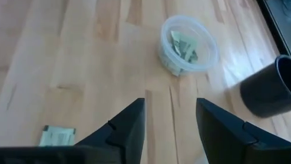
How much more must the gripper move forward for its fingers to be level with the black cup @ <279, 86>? Still 187 millimetres.
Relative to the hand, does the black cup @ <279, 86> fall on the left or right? Going by the photo, right.
